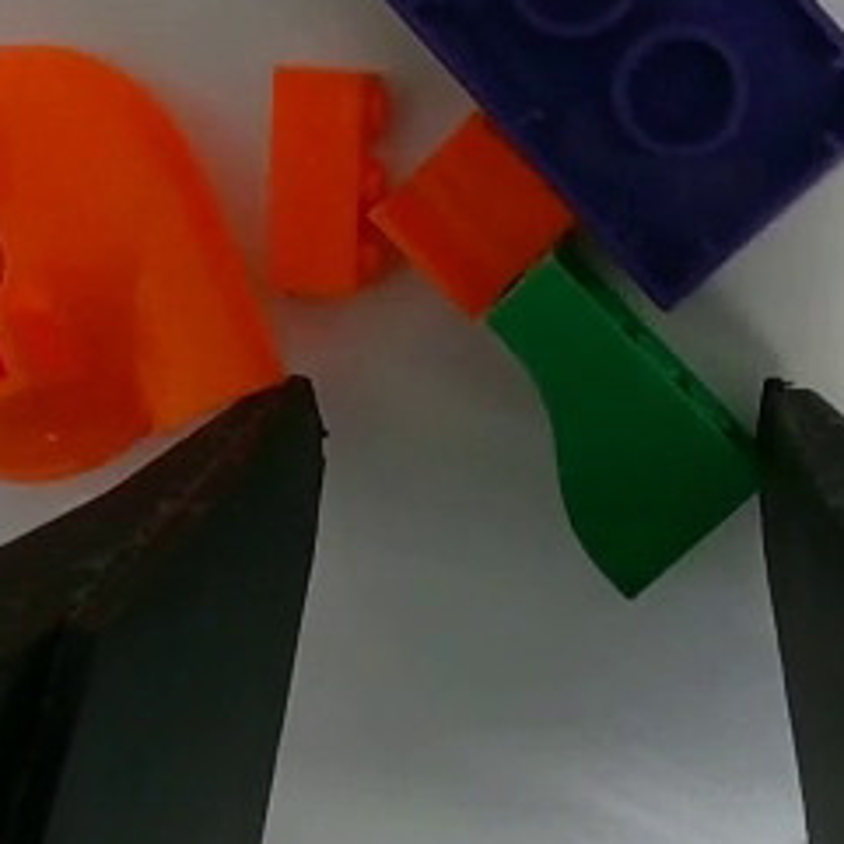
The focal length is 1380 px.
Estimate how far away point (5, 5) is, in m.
0.149
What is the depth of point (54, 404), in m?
0.141
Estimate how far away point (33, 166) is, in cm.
14.0
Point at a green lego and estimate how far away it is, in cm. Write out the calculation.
Position in the image: (656, 460)
Endpoints: (498, 303), (703, 534)
Apparent size = sqrt((703 - 498)^2 + (534 - 303)^2) = 309 px
True size: about 3.3 cm
Distance = focal length * true size / apparent size = 1380 * 3.3 / 309 = 14.7 cm
